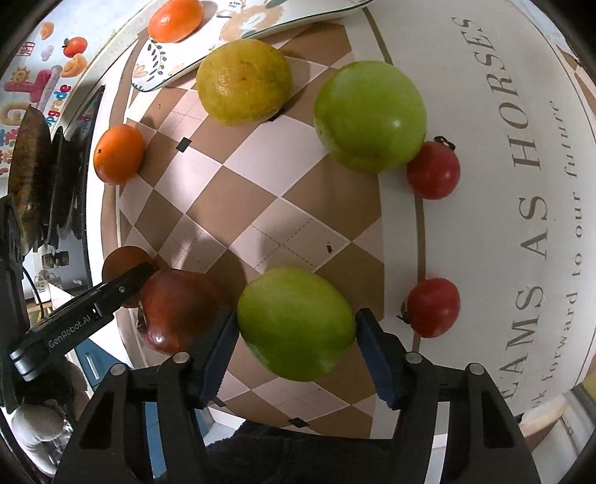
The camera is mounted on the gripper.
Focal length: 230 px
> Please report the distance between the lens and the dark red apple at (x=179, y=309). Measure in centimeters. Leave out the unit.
11.5
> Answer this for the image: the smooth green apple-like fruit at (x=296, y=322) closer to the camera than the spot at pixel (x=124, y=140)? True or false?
true
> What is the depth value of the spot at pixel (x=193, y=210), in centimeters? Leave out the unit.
16.4
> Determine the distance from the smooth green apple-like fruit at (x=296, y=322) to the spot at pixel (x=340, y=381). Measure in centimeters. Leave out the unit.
8.4
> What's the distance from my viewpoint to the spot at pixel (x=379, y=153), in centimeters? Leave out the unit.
8.1
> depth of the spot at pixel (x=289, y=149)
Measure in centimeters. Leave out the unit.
13.4
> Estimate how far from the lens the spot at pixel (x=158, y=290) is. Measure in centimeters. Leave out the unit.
11.6
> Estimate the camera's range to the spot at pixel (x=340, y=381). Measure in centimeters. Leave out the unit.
14.2
